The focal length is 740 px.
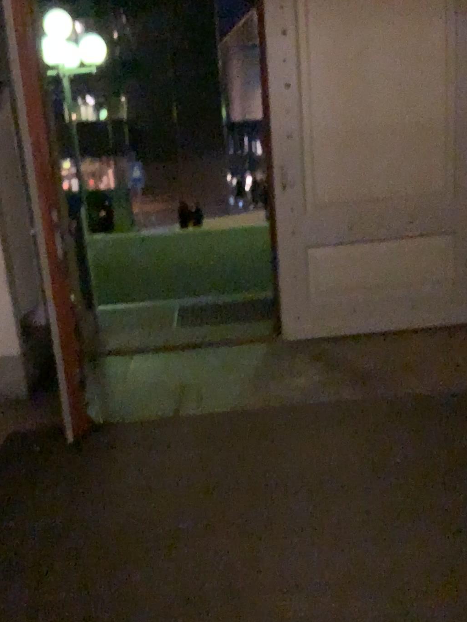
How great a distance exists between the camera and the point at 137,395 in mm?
4359

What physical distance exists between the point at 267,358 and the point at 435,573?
2534mm

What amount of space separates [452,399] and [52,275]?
2.18 meters

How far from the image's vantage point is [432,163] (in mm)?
4870

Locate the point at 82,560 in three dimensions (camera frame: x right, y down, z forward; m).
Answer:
(-0.56, 0.92, 2.69)

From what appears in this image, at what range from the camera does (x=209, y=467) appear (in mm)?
3367

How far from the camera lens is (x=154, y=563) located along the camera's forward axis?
2634 millimetres

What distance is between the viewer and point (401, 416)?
3771 mm

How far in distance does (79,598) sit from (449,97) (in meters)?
3.79

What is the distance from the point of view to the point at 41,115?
3345 millimetres

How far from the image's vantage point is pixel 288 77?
4.73m

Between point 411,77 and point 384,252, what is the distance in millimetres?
1125

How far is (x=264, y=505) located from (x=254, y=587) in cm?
56

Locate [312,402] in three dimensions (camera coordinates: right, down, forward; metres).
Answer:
(0.44, 0.51, 4.06)

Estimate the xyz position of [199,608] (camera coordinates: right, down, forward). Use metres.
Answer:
(-0.11, 0.97, 2.36)

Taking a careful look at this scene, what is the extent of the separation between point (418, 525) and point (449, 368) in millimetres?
1822

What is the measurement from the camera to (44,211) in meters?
3.44

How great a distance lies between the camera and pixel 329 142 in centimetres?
481
